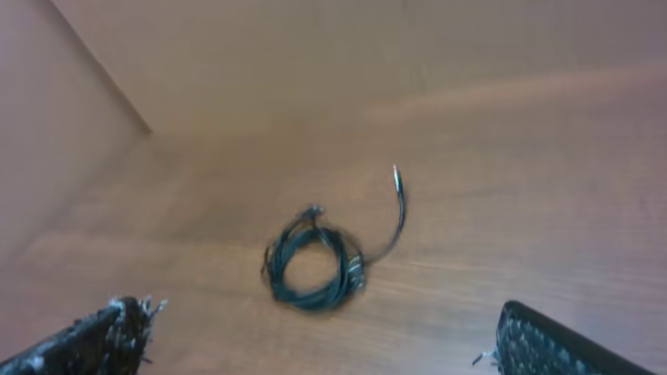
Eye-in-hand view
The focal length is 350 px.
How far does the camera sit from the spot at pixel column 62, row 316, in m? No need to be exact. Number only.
0.58
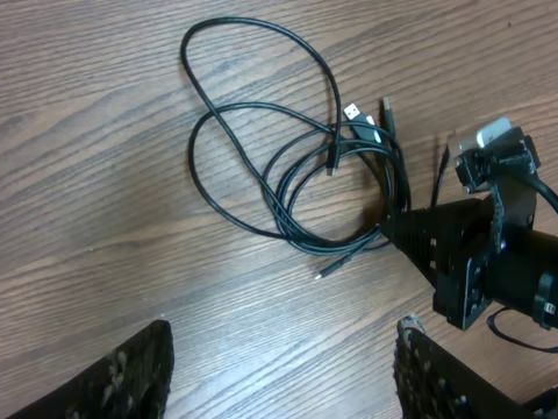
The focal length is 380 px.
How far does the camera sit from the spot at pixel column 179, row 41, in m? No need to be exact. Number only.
0.33
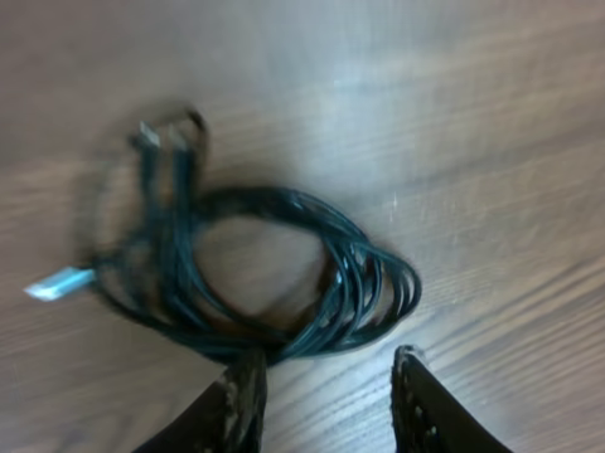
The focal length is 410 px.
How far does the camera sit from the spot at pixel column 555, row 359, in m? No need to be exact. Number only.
0.28
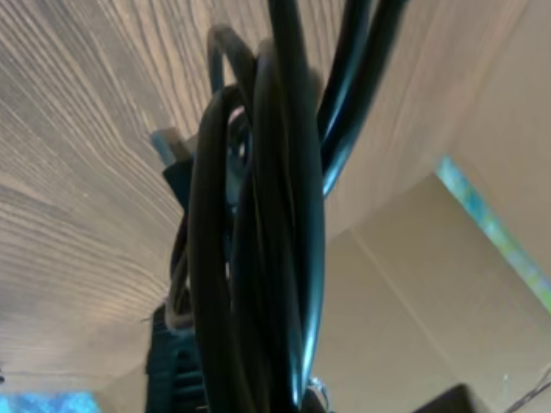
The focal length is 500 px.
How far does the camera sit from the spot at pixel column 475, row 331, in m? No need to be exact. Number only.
0.94
